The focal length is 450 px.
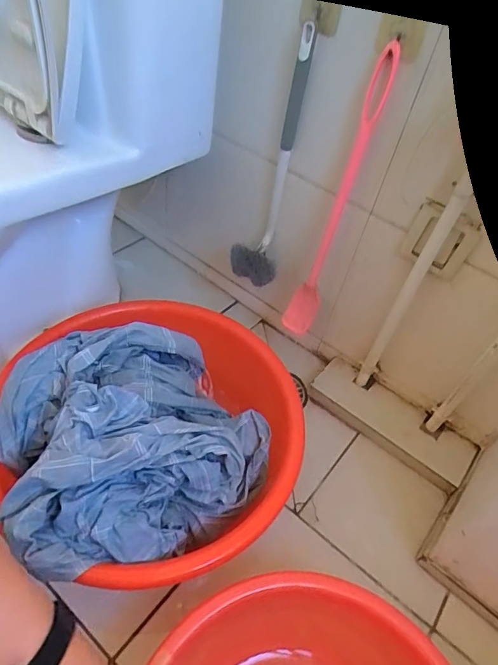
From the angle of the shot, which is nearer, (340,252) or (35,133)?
(35,133)

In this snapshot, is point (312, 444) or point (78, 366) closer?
point (78, 366)

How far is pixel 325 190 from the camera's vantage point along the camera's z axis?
28.01 inches

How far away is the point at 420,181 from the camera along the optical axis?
0.602 m

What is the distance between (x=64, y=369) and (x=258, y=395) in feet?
1.157

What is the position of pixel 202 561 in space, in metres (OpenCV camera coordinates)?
(-0.052, 0.258, 0.503)

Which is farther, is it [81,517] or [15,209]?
[15,209]

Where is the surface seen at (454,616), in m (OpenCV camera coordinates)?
(0.298, 0.411, 0.647)

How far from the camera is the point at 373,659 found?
1.702 ft

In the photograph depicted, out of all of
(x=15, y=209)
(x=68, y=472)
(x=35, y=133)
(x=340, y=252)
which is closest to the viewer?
(x=68, y=472)

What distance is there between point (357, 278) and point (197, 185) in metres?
0.366

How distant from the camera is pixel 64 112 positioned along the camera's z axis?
2.125ft

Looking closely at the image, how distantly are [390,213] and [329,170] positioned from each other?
12.8cm

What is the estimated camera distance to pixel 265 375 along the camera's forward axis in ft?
2.628

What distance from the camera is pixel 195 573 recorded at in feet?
1.628

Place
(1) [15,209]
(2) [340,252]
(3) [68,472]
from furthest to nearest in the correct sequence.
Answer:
(2) [340,252], (1) [15,209], (3) [68,472]

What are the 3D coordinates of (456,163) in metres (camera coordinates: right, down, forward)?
(0.260, -0.212, 0.559)

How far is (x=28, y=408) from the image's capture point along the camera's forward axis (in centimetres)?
55.4

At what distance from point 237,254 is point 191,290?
0.966 feet

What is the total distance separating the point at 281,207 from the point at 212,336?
26.1 cm

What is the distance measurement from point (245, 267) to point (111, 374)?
1.062 feet

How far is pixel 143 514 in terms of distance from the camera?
518 mm

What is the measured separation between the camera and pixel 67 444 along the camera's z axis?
0.483 m
